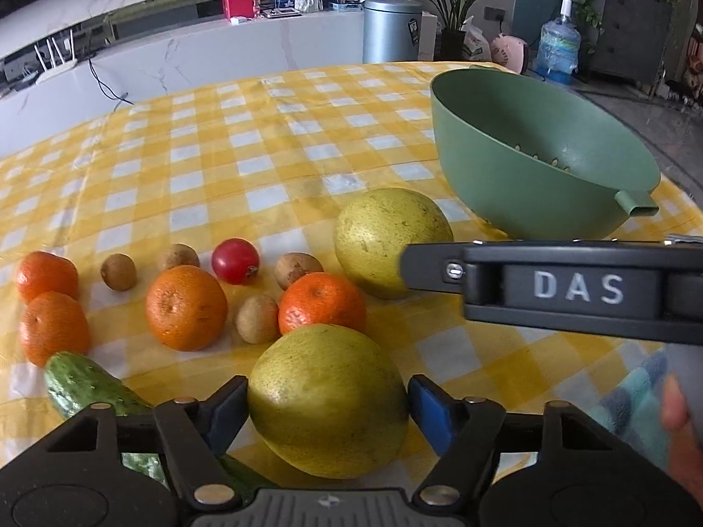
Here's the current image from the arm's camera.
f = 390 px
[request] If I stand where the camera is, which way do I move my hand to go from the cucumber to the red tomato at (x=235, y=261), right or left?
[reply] Right.
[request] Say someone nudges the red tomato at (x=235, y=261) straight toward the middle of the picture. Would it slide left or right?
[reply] Right.
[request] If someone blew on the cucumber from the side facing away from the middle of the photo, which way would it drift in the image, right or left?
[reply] Right.
